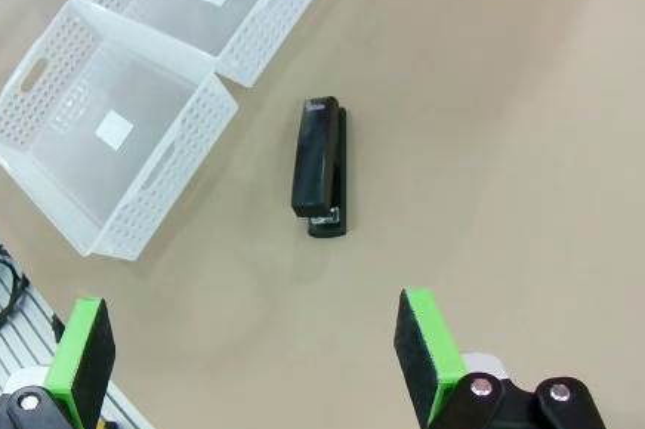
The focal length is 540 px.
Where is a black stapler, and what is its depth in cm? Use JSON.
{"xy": [320, 188], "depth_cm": 41.1}
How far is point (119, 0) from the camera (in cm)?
69.2
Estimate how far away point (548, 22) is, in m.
0.427
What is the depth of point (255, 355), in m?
0.437
